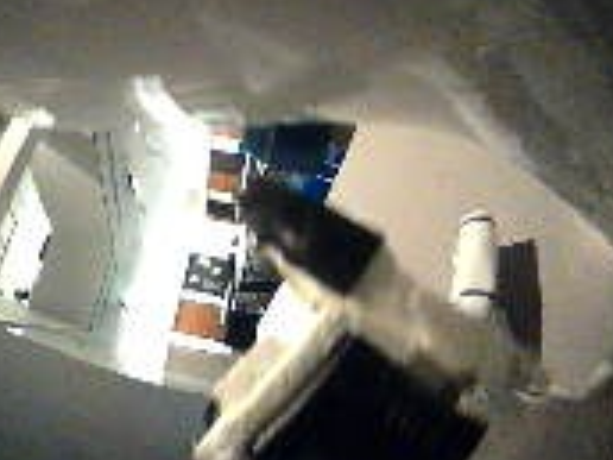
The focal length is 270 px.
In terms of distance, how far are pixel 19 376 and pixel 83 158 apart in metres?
3.022

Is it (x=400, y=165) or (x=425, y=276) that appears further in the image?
(x=400, y=165)

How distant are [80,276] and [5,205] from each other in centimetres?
175.1

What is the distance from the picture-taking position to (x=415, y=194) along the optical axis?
1.295 ft

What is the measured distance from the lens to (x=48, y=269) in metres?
3.032

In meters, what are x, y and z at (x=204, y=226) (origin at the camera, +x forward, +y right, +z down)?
(5.956, -2.301, -0.066)

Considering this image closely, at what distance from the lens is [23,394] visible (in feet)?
3.858

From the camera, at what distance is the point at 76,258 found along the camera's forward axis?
330.4cm

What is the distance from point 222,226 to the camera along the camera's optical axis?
240.93 inches

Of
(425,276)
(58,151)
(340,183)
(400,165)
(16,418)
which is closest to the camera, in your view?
(425,276)

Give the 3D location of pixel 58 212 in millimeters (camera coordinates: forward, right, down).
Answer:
(3111, -3912, -244)

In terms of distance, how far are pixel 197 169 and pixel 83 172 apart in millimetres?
3125

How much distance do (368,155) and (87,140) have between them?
4.142 meters

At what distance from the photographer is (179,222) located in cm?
572.8

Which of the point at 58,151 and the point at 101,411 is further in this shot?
the point at 58,151

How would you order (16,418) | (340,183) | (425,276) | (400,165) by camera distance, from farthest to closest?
1. (16,418)
2. (340,183)
3. (400,165)
4. (425,276)

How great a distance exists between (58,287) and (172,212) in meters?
3.103

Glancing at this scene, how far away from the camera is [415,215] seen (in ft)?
1.274

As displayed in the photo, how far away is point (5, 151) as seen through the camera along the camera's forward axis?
1.930 m

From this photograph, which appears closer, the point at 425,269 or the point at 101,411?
the point at 425,269

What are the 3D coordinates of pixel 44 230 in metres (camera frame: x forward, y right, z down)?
(3.464, -4.803, 0.085)

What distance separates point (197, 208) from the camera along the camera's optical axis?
5.919m

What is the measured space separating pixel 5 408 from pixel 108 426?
101.9cm
